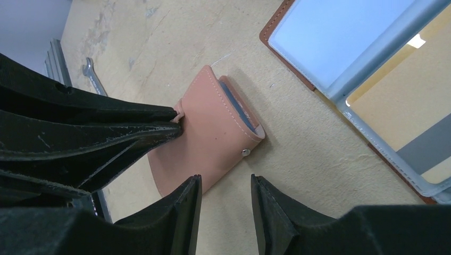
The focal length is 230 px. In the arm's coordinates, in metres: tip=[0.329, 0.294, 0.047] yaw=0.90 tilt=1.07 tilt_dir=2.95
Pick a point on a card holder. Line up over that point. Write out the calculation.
Card holder: pixel (223, 134)
Going straight down, the gripper lands at: (256, 167)
Offset right in the image: about -0.011 m
Offset up in the image: about 0.026 m
Image right, in the arm's axes = (cos(yaw), sin(yaw)) = (cos(0.90), sin(0.90)) = (0.622, 0.783)
Image up, in the arm's axes = (-sin(yaw), cos(yaw)) = (-0.783, 0.622)
Move = offset right * image right + offset up * image up = -0.011 * (0.622, 0.783) + 0.026 * (-0.783, 0.622) = (-0.027, 0.008) m
Target = tip + move = (0.329, 0.294) + (-0.027, 0.008) = (0.302, 0.302) m
Distance to move = sqrt((-0.027)^2 + 0.008^2) = 0.028 m
Lined up to begin with (within 0.02 m)? 0.028 >= 0.02, so no
